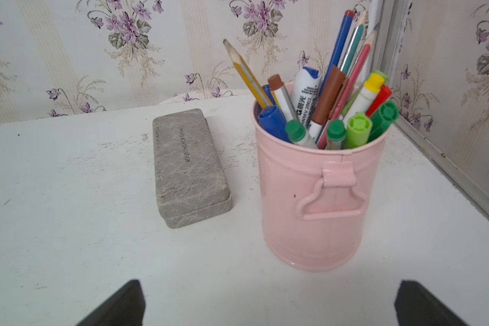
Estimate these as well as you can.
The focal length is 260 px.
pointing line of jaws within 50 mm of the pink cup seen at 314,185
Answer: Yep.
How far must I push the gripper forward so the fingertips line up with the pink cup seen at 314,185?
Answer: 76 mm.
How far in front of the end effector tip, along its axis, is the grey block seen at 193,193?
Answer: 137 mm.
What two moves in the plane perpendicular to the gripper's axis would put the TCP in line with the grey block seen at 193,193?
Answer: Left 71 mm / down 57 mm.
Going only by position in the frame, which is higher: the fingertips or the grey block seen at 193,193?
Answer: The grey block seen at 193,193.
